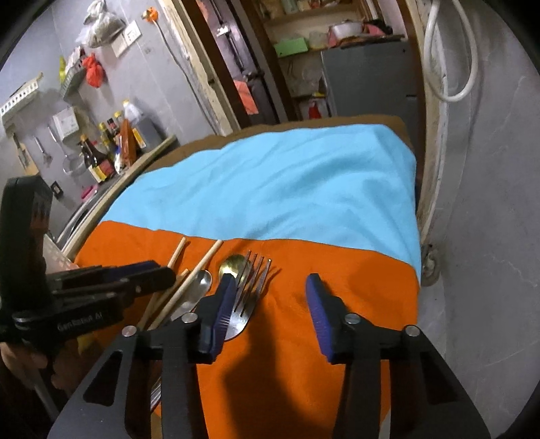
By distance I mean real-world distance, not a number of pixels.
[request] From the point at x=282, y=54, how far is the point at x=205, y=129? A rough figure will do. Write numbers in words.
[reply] Forty-seven inches.
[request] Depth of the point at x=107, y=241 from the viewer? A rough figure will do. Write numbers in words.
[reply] Ten inches.
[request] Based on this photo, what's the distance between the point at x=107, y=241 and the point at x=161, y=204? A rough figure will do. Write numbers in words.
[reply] Five inches.
